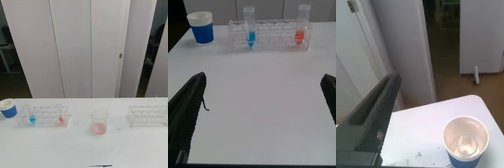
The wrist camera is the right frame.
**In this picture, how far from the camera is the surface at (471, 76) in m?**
1.50

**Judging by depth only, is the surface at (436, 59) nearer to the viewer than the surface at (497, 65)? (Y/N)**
N

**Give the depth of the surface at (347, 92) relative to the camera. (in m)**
1.26

